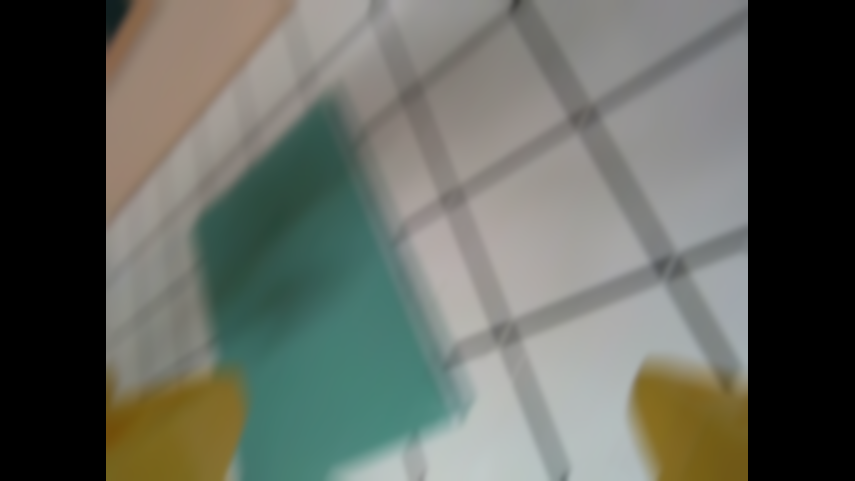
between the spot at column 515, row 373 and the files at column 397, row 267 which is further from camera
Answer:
files at column 397, row 267
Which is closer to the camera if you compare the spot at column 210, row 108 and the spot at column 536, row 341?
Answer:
spot at column 536, row 341
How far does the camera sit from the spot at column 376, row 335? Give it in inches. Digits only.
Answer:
11.9
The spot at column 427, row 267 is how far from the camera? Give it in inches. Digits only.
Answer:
11.4
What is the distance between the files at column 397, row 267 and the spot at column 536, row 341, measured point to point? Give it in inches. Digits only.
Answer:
4.6
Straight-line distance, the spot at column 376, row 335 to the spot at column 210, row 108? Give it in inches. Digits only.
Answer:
15.6
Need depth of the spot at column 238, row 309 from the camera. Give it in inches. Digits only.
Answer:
16.2
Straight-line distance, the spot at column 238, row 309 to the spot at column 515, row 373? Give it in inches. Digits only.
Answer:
11.9
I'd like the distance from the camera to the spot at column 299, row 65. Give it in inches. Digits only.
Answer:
16.1
